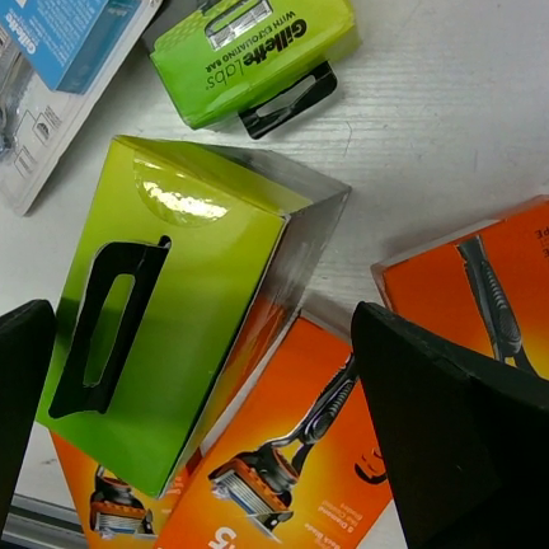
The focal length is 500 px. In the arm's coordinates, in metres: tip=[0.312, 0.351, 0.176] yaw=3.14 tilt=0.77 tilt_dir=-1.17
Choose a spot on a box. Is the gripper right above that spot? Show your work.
Box: at (168, 345)
Spot straight below the gripper: (193, 305)
Error right in the picture ≈ -0.001 m
Error up in the picture ≈ -0.007 m
Picture right, in the arm's axes = (cos(yaw), sin(yaw)) = (cos(3.14), sin(3.14)) = (-1.000, 0.002)
Picture up, in the arm's axes = (-sin(yaw), cos(yaw)) = (-0.002, -1.000)
Move = error right × picture right + error up × picture up = -0.001 × (-1.000, 0.002) + (-0.007) × (-0.002, -1.000) = (0.001, 0.007) m
Target = tip + move = (0.312, 0.351) + (0.001, 0.007) = (0.313, 0.358) m
Length of the move = √(0.001² + 0.007²) = 0.007 m
Lined up (within 0.02 m)? 0.007 < 0.02, so yes
